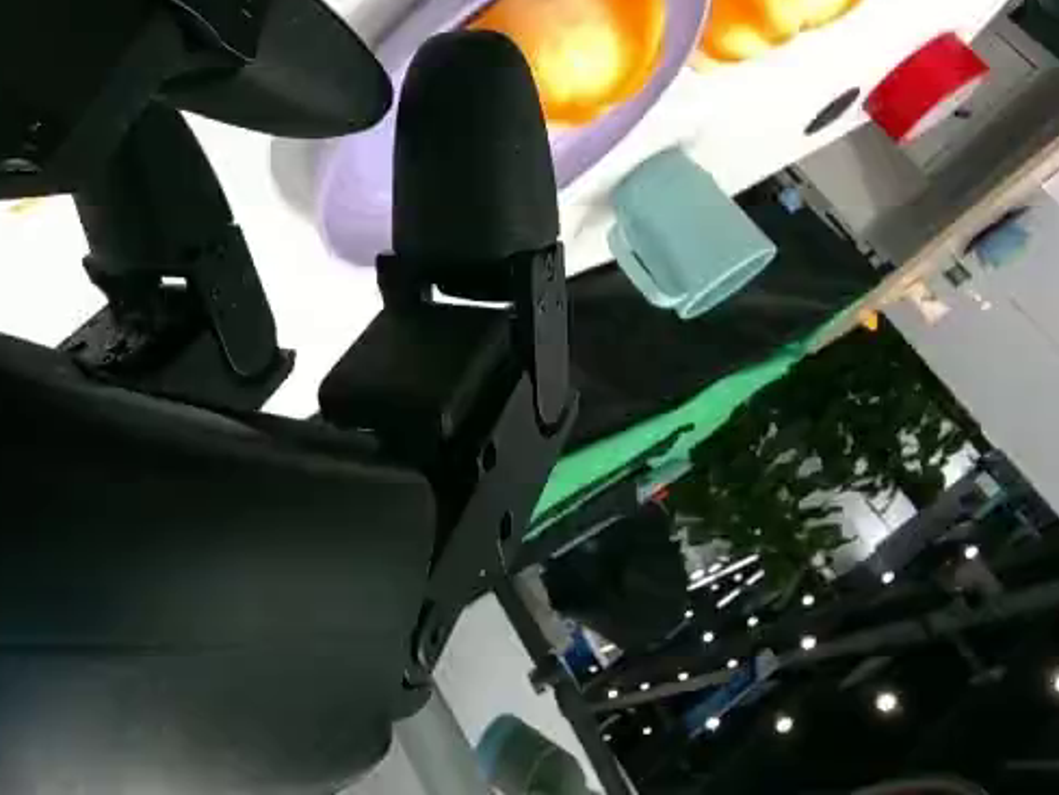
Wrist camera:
Input: Tell me the width of the mug in the real world.
Output: 112 millimetres.
Input: distance camera the mug
Output: 544 millimetres.
